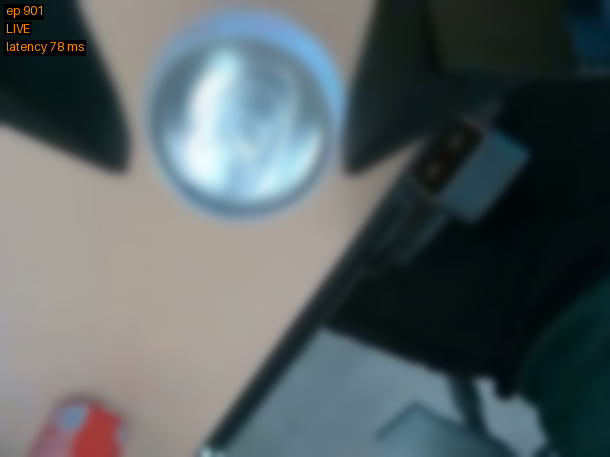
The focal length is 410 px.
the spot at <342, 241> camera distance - 28.0 cm
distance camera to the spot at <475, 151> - 19.2 cm
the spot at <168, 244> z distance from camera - 27.5 cm
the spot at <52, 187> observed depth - 24.9 cm
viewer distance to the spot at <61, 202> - 25.4 cm
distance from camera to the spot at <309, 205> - 26.9 cm
